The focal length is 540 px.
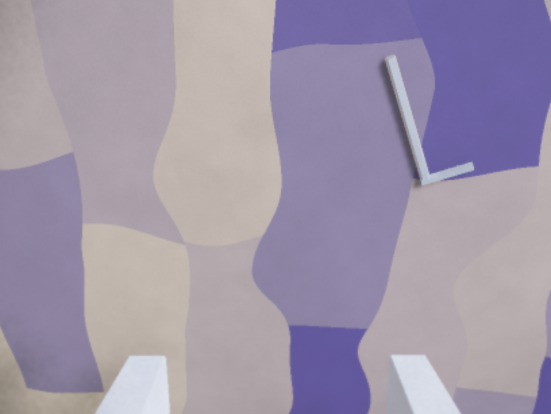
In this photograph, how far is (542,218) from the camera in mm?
265

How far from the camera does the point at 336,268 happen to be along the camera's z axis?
0.29 metres

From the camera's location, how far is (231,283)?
299mm

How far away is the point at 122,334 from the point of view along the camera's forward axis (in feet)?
1.07

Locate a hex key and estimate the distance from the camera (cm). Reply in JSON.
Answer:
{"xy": [413, 133], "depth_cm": 24.1}

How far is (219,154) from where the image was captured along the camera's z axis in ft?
0.84

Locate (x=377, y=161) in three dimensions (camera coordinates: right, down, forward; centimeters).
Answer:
(4.8, -2.1, 25.4)

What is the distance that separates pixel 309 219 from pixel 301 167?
0.03m

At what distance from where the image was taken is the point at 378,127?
245mm

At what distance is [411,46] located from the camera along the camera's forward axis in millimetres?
224

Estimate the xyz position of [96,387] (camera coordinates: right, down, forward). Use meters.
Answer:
(-0.116, 0.117, 0.353)

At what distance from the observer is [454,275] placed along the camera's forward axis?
287mm

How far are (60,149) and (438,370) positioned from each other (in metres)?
0.25
